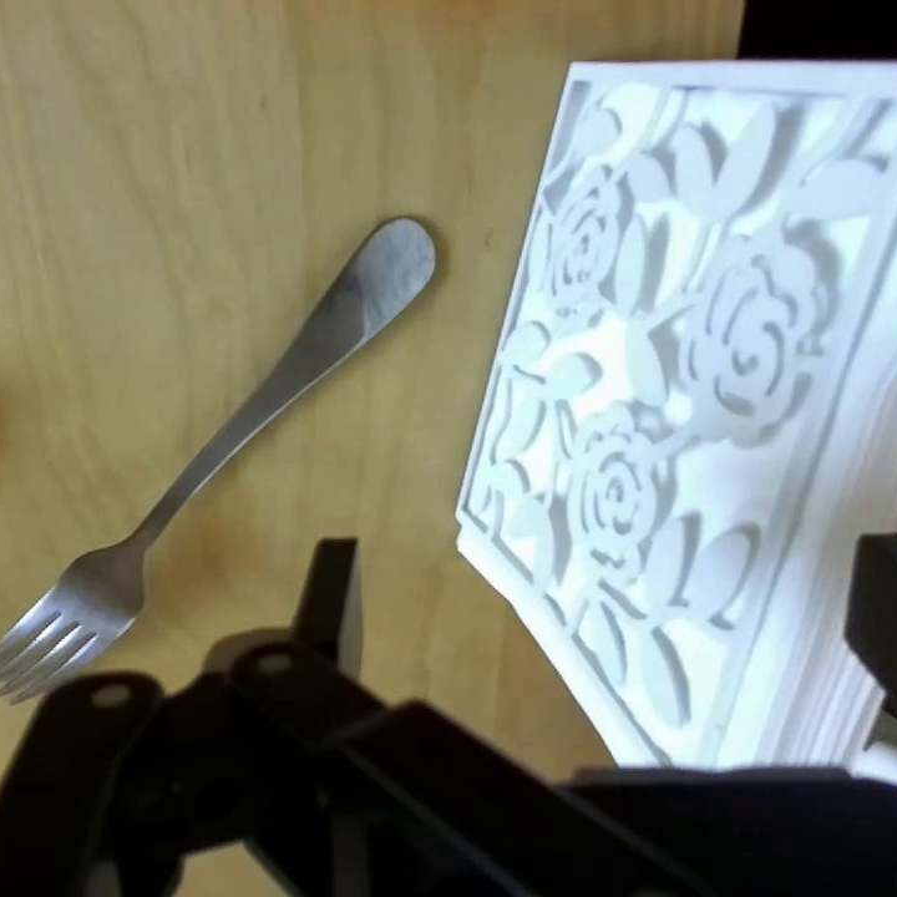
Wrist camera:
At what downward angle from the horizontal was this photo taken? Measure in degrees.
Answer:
62
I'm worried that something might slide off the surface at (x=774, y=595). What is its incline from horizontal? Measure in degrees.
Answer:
72
